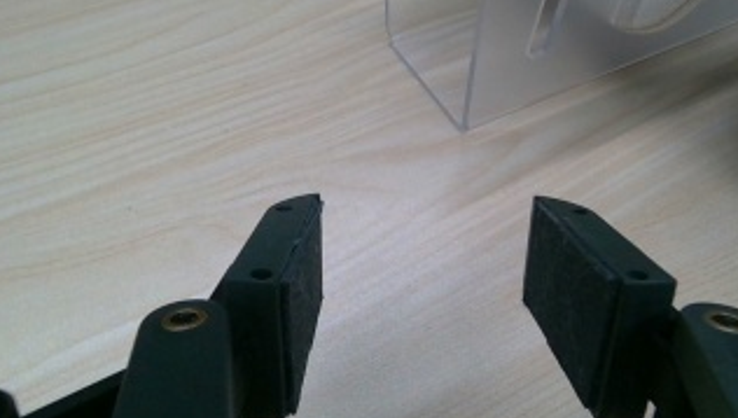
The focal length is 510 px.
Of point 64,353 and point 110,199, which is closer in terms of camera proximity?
point 64,353

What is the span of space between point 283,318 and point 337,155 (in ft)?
0.409

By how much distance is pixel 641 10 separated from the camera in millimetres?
171

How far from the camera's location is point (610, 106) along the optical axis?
20.7cm

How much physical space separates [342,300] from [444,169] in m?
0.065

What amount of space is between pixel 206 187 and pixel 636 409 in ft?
0.520

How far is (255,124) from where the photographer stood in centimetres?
21.0

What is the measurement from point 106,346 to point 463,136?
0.145 m

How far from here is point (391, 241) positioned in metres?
0.174

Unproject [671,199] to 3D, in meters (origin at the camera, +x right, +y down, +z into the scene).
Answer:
(0.111, -0.003, 0.180)

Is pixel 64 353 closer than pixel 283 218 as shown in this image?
No

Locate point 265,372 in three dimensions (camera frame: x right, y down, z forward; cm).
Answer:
(-1.6, 2.6, 8.0)

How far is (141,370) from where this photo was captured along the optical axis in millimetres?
63

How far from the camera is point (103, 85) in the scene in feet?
0.746

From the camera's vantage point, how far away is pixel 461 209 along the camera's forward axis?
181 mm

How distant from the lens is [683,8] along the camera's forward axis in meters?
0.148

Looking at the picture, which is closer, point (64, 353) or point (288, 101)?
point (64, 353)
